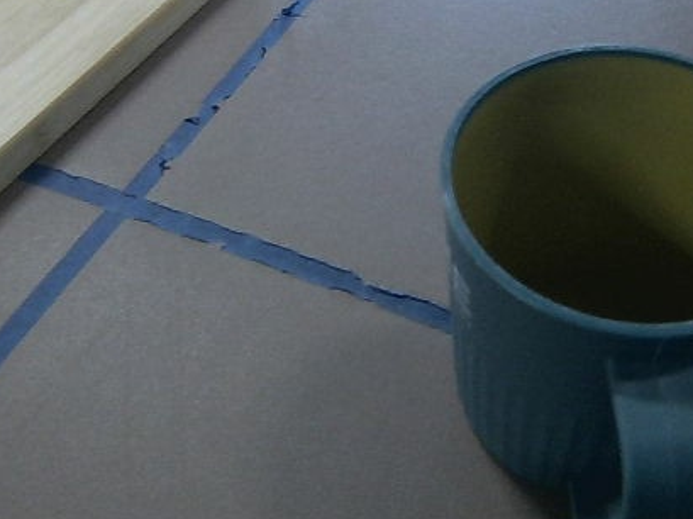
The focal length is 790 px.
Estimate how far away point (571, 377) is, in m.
0.164
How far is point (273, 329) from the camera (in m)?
0.259
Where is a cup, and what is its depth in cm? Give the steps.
Location: (634, 195)
Edge pixels: (524, 476), (681, 57)
Size in pixels = √((681 − 524)² + (476 − 57)²) = 447 px
Real size ≈ 11.8 cm
Depth = focal length × real size ÷ size in pixels = 790 × 11.8 ÷ 447 = 20.9 cm
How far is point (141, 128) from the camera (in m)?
0.327
